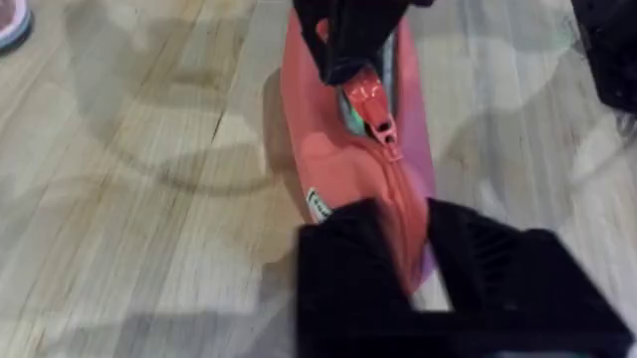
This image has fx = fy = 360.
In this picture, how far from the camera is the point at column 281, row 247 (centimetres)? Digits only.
25.5
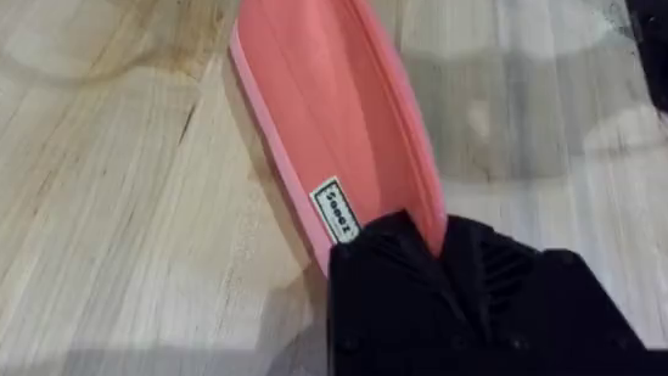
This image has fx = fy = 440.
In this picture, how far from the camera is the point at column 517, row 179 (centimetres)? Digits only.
33.1
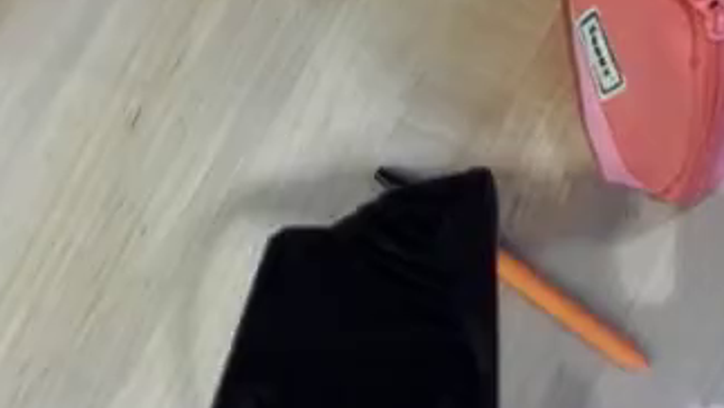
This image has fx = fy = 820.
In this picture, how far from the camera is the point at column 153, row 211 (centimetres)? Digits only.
38.4
